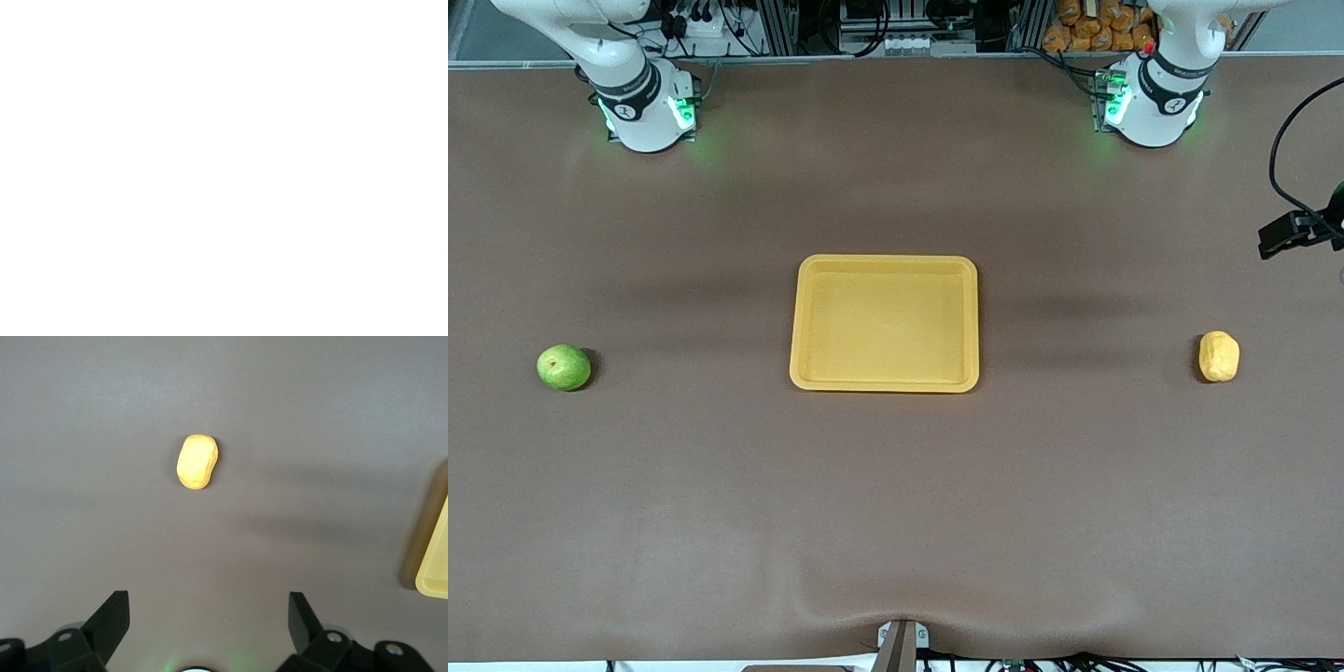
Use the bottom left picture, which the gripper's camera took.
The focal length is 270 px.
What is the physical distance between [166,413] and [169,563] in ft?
0.940

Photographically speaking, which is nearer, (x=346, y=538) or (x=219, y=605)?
(x=346, y=538)

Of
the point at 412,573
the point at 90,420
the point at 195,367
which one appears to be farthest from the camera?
the point at 412,573

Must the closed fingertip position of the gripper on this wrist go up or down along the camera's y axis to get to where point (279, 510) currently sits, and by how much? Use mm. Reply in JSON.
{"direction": "up", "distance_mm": 57}

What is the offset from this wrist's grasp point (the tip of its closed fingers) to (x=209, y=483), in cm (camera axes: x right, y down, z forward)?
(-2.0, -10.5, 33.0)

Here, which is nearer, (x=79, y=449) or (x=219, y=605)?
(x=79, y=449)

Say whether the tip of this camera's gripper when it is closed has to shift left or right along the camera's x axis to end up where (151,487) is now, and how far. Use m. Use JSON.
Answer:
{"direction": "left", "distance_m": 0.128}

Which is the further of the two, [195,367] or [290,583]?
[290,583]

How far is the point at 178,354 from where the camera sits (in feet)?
1.437

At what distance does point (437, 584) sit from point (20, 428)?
0.829 meters

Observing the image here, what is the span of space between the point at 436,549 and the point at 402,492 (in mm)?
131

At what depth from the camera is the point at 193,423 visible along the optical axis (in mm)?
467

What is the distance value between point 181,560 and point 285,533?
210 mm

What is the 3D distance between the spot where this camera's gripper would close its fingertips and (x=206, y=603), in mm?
425

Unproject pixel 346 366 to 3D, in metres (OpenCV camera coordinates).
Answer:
(0.192, -0.223, 0.427)

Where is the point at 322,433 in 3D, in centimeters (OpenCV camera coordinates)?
(16.3, -12.4, 45.7)

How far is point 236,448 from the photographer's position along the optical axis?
18.64 inches

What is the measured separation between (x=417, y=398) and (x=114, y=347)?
497 mm

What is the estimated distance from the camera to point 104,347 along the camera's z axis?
442 millimetres

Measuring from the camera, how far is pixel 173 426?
18.52 inches

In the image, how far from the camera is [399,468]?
18.29 inches

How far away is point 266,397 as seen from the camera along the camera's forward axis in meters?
0.448

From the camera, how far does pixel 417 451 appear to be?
45.5 cm

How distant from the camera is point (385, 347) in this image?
0.416m

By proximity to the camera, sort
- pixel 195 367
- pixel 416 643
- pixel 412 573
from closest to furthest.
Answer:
pixel 195 367, pixel 412 573, pixel 416 643

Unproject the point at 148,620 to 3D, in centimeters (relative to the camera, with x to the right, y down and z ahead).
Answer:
(-16.8, 24.7, 58.6)

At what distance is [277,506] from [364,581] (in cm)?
23.1
